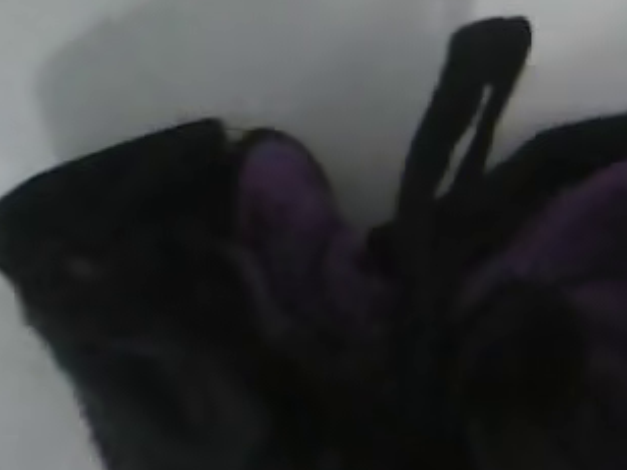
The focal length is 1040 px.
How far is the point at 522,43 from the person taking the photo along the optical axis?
0.134 m

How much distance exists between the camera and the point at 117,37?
5.79 inches

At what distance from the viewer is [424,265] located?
0.404 feet

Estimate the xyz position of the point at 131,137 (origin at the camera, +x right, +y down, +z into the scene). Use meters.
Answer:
(-0.026, -0.014, 0.148)

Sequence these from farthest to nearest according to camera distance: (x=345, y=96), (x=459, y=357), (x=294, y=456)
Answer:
(x=345, y=96)
(x=459, y=357)
(x=294, y=456)

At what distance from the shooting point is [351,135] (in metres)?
0.141

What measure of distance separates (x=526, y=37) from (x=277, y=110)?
1.38 inches

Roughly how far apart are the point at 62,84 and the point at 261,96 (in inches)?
1.15

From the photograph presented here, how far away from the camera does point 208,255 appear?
0.128 m

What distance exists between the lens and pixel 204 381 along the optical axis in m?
0.117

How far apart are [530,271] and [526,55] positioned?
0.097 ft

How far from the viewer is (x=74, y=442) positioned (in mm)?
154

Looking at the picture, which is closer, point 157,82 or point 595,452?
point 595,452

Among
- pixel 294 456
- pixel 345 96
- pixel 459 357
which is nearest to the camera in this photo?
pixel 294 456

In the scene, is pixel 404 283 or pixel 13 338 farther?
pixel 13 338

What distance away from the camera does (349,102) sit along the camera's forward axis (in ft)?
0.461

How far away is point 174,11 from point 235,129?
0.019m

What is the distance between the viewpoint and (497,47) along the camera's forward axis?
134 millimetres

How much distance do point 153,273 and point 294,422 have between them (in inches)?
1.23

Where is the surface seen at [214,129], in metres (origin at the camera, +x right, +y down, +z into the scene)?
(-0.013, -0.014, 0.141)

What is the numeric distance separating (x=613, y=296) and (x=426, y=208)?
0.082ft

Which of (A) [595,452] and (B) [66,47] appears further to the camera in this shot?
(B) [66,47]

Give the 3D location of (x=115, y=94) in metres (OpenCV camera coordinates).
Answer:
(-0.028, -0.020, 0.148)
